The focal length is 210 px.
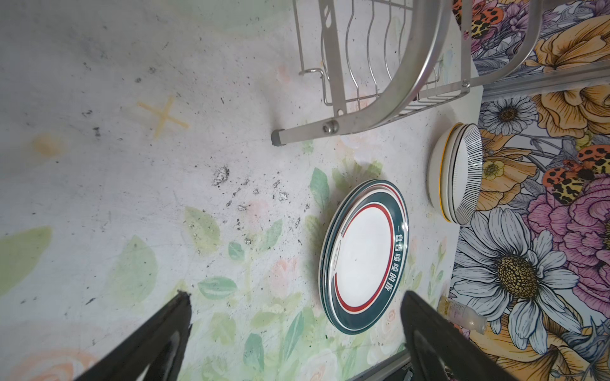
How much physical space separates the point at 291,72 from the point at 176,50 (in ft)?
0.352

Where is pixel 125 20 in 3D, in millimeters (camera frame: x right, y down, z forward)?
(-113, -100, 141)

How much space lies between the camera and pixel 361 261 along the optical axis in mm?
310

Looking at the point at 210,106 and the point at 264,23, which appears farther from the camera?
the point at 264,23

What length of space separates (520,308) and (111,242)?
88.8cm

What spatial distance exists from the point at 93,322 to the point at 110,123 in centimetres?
12.6

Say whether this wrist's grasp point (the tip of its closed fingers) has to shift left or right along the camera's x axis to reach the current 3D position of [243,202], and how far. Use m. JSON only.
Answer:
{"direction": "left", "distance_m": 0.050}

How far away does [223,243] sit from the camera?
19.4 cm

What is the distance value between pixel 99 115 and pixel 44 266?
0.300ft

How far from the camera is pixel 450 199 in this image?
0.409 metres

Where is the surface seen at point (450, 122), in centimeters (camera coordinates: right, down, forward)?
(37.5, -14.0, 52.2)

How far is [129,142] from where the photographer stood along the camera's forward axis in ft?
0.484

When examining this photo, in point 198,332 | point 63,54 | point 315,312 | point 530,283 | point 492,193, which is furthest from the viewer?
point 492,193

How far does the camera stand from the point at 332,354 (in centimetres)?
30.9

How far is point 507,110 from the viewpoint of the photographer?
670 mm

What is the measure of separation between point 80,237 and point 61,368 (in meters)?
0.079

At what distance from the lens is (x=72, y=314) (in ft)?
0.450

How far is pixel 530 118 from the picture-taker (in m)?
0.629

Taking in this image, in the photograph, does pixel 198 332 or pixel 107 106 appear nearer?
pixel 107 106

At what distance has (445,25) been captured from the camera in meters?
0.091

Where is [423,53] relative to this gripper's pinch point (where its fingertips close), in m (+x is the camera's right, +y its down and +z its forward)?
(0.056, -0.105, 0.001)

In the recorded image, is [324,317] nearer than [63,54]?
No

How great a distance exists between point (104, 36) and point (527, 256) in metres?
0.914

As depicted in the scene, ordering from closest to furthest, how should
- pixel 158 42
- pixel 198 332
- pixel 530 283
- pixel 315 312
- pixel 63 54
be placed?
pixel 63 54
pixel 158 42
pixel 198 332
pixel 315 312
pixel 530 283

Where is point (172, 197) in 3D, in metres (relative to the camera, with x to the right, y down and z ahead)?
(-0.097, 0.011, 0.166)

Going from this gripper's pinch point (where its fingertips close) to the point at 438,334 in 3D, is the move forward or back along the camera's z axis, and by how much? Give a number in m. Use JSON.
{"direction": "back", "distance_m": 0.021}

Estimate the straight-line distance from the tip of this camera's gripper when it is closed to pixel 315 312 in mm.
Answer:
214
